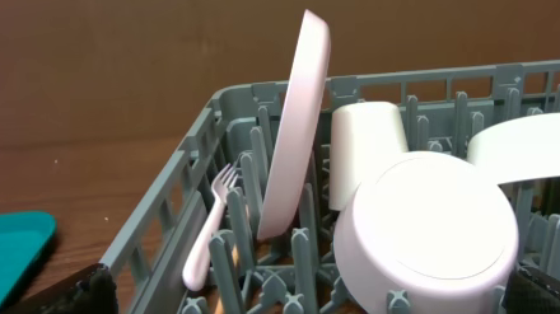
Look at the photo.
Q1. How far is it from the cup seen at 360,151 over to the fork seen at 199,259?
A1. 15.4 cm

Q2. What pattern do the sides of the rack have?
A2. The sides have rectangular openings separated by upright bars.

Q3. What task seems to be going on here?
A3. Someone or something seems to be loading or unloading a dish rack.

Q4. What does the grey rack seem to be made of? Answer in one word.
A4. Plastic

